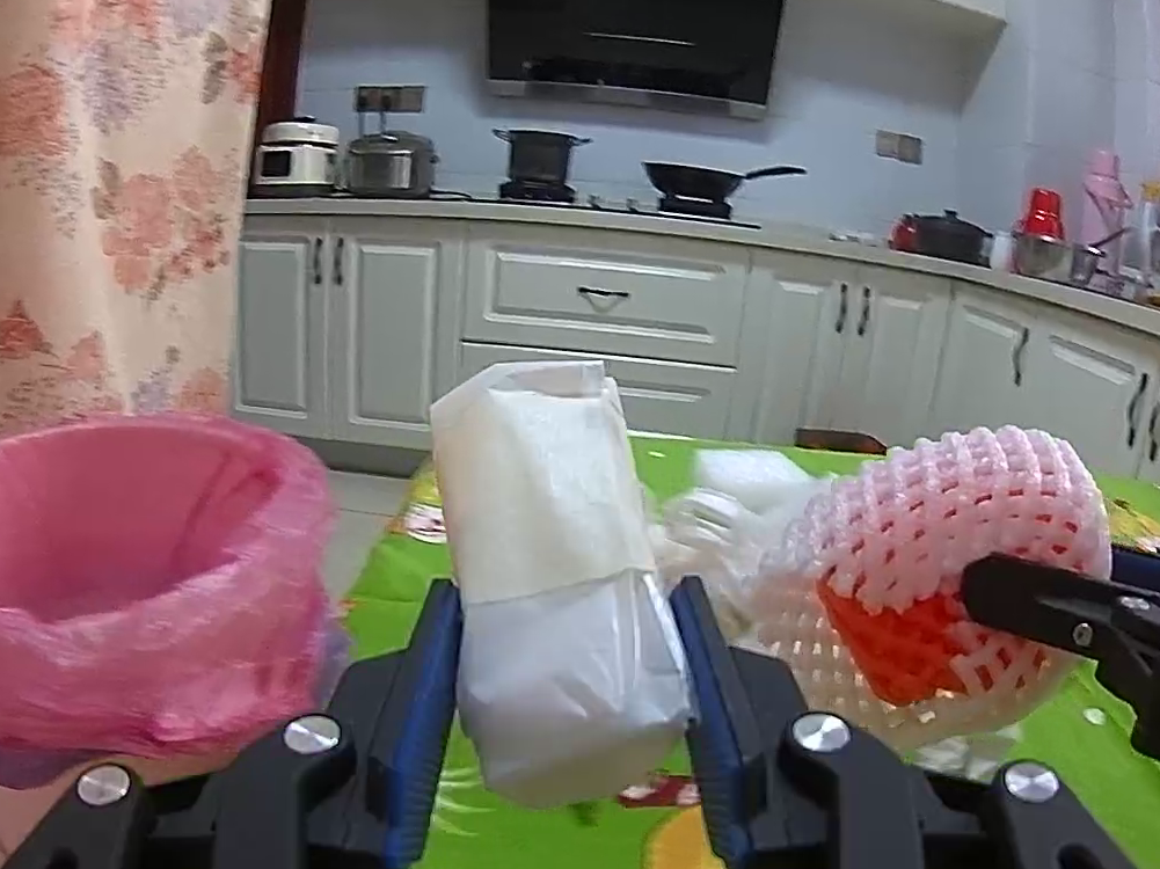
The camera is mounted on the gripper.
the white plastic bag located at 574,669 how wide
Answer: 0.032 metres
